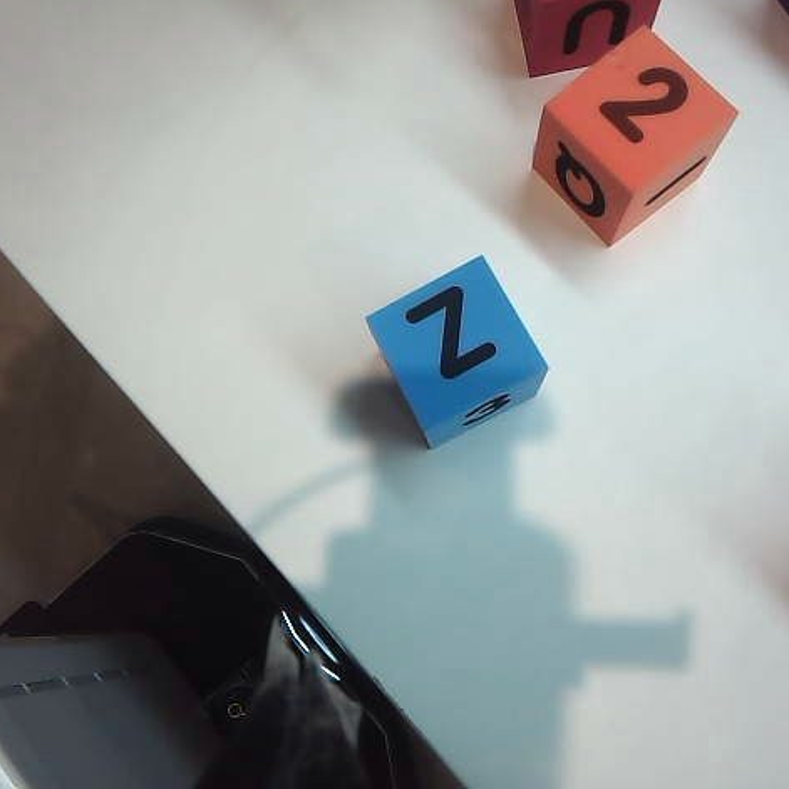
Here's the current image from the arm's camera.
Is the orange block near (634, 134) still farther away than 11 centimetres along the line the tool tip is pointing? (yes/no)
Yes.
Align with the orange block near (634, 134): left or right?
Right.
